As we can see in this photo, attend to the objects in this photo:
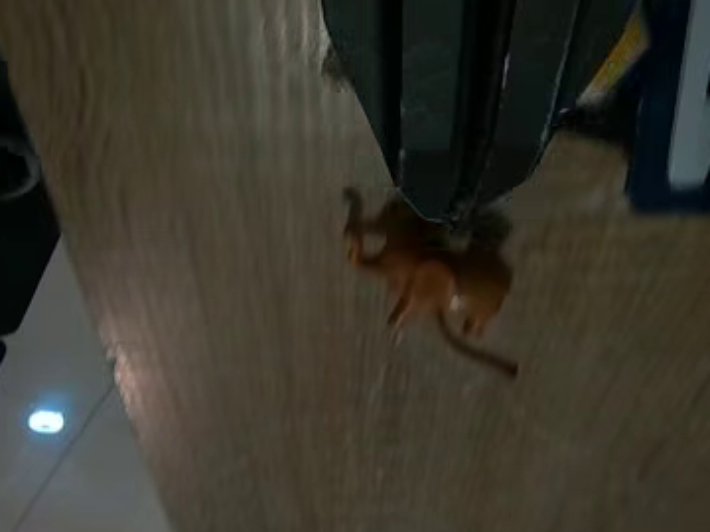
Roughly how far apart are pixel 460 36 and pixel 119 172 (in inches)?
4.17

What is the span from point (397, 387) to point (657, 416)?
85 mm

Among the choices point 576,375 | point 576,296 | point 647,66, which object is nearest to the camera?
point 647,66

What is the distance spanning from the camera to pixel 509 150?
0.086 metres

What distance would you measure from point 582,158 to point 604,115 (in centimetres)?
1.6

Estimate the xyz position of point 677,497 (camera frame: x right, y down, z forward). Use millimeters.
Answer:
(121, 87, 285)

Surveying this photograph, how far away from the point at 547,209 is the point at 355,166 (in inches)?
1.74

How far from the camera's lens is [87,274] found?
0.185 m

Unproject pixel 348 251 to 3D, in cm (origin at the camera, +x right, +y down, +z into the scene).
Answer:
(-0.2, -0.3, 17.9)

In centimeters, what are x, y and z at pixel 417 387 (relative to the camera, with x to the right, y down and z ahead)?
(1.8, 3.5, 22.4)

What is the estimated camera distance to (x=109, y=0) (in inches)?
5.26

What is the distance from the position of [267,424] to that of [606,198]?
4.88 inches

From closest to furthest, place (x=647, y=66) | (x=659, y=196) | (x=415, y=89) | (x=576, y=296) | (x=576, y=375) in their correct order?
(x=415, y=89), (x=647, y=66), (x=659, y=196), (x=576, y=296), (x=576, y=375)

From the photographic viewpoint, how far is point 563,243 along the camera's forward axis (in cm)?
18.0

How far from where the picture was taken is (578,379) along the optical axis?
0.223 metres

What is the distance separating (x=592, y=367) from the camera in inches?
8.60

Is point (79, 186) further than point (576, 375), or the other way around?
point (576, 375)

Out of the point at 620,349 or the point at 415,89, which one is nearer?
the point at 415,89

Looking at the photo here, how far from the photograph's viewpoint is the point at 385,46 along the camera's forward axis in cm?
7.5

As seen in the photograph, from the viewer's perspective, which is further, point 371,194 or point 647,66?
point 371,194

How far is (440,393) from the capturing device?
227mm

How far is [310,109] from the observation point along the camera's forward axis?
151 mm

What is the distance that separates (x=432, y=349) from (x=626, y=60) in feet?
0.326
